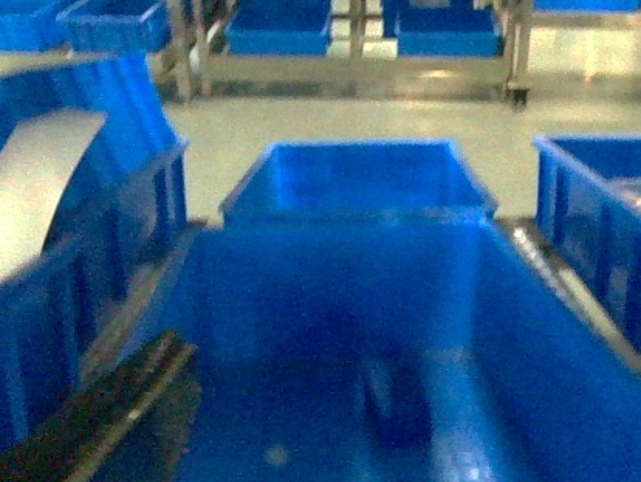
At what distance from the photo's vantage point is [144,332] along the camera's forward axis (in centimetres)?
46.2

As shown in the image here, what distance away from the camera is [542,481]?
498mm

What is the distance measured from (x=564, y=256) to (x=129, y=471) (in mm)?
941

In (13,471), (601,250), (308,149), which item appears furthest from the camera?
(308,149)

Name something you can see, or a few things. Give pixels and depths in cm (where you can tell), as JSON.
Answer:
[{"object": "open crate", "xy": [397, 411]}, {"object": "pale curved strip", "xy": [27, 196], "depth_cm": 59.7}]

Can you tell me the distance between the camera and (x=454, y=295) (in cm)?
67.1

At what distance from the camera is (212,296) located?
25.65 inches

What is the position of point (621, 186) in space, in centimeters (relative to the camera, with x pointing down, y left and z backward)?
(-7.5, -42.0, -83.2)

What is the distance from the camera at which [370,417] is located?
1.967 ft

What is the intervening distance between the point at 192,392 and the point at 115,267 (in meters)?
0.715

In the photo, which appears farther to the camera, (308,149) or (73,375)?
(308,149)

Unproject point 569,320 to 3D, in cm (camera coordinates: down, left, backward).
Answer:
(5.7, -17.7, -43.4)

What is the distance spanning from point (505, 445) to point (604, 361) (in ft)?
0.633

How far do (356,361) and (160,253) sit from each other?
16.40 inches

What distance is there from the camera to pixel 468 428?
0.572 metres

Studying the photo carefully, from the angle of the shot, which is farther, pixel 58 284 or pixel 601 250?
pixel 601 250

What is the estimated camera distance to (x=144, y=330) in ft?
1.522

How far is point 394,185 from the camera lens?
1024mm
